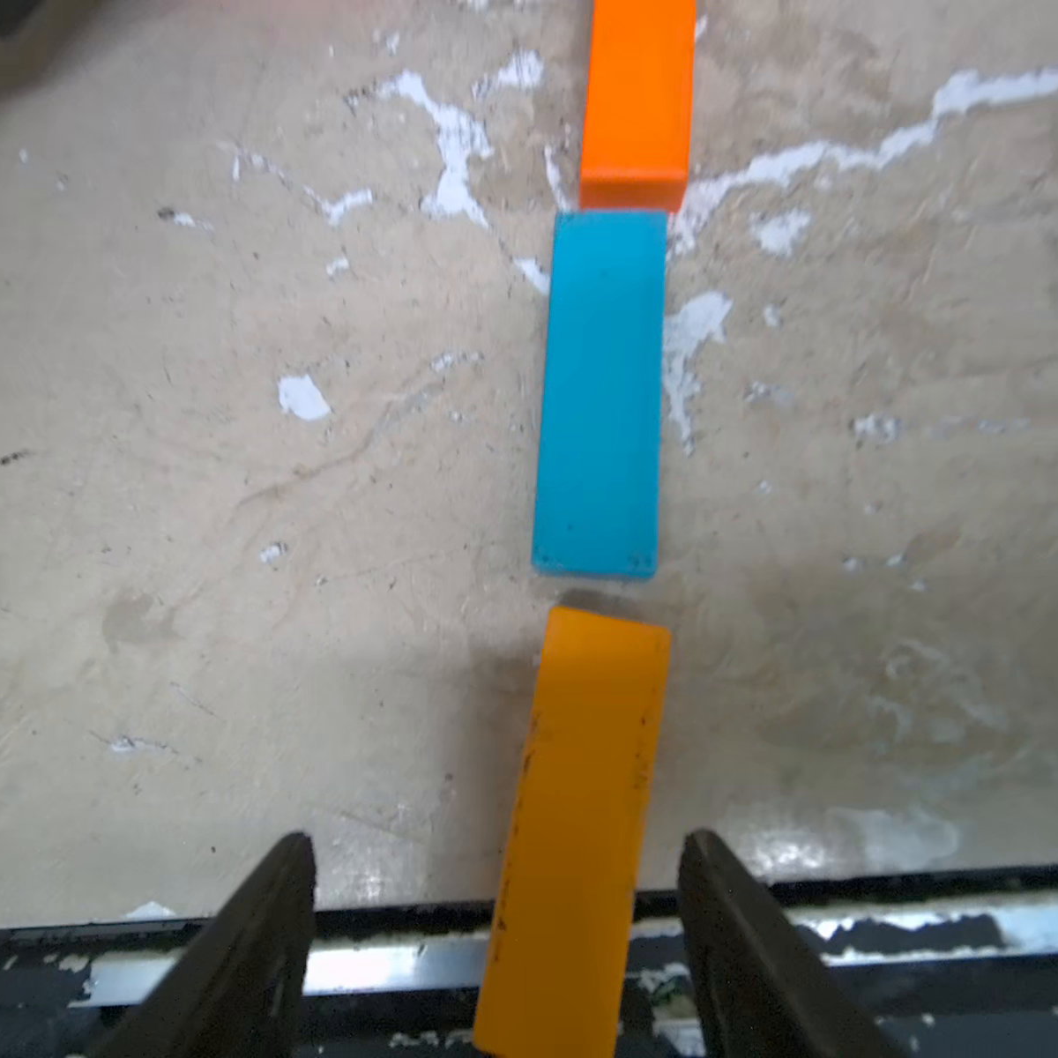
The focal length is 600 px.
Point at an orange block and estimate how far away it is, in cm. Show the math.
Location: (547, 1008)
Endpoints: (510, 828), (639, 852)
Apparent size = √((639 - 510)² + (852 - 828)²) = 131 px
Physical size ≈ 2.7 cm
Distance = focal length · physical size / apparent size = 600 · 2.7 / 131 = 12.4 cm
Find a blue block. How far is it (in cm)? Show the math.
Location: (600, 420)
Endpoints: (594, 575), (605, 211)
Apparent size = √((605 - 594)² + (575 - 211)²) = 364 px
Physical size ≈ 9.0 cm
Distance = focal length · physical size / apparent size = 600 · 9.0 / 364 = 14.8 cm
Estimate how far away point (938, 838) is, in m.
0.134
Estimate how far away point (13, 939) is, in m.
0.154
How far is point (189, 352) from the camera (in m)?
0.181
